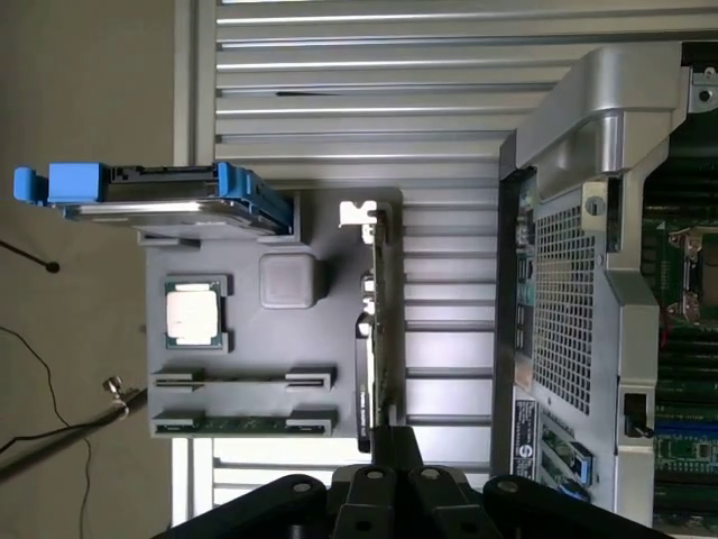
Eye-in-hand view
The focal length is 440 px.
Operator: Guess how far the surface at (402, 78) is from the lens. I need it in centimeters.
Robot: I'd say 37.4 centimeters.
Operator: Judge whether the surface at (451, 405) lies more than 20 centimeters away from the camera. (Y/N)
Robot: Y
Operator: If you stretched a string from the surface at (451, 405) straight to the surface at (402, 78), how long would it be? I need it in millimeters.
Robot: The distance is about 280 millimeters.
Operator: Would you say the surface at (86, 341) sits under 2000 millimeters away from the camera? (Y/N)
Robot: Y
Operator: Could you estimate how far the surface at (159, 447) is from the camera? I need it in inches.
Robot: Roughly 49.3 inches from the viewpoint.
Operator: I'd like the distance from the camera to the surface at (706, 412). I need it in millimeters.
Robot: Maybe 338 millimeters.
